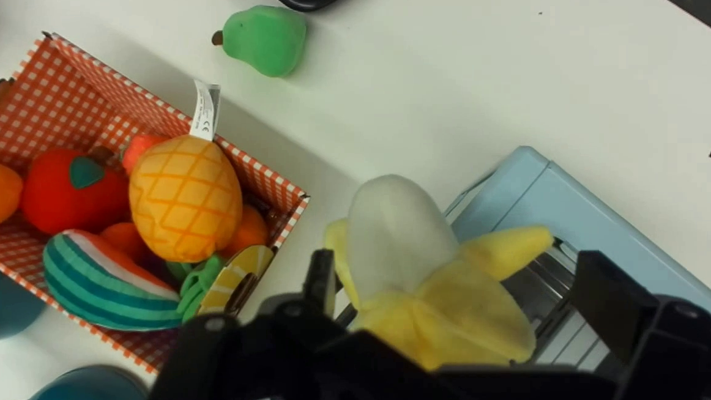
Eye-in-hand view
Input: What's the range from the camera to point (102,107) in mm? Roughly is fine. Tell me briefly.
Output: 450 mm, roughly.
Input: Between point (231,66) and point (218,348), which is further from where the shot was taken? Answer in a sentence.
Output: Point (231,66) is the farther one.
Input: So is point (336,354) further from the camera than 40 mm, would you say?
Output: yes
